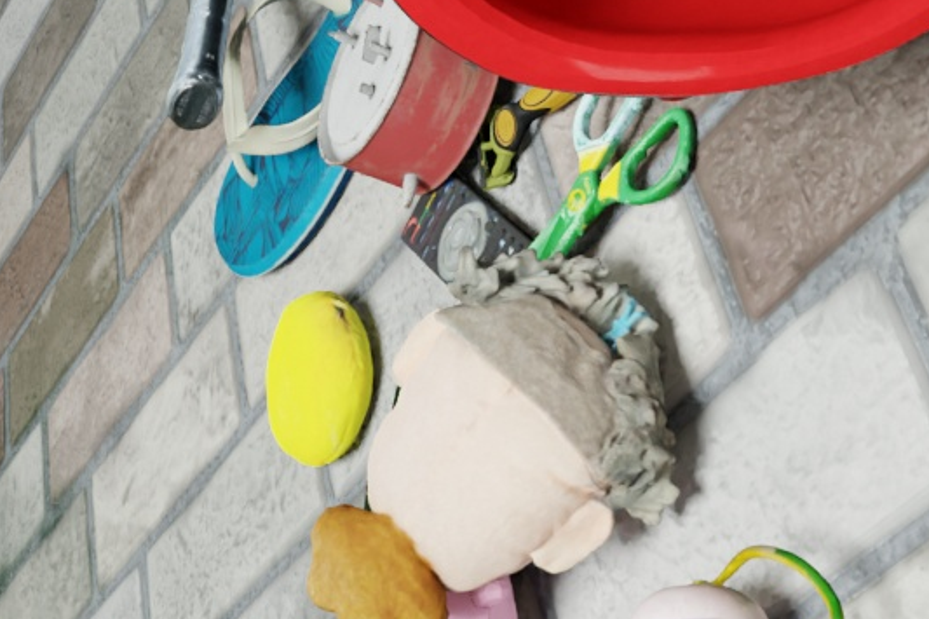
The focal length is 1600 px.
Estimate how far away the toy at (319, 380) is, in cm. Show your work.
Edge pixels: (319, 291), (319, 467)
Real size ~ 9.5 cm
Size in pixels = 467 - 291 = 176 px
Depth = focal length * real size / size in pixels = 1600 * 9.5 / 176 = 86.4 cm
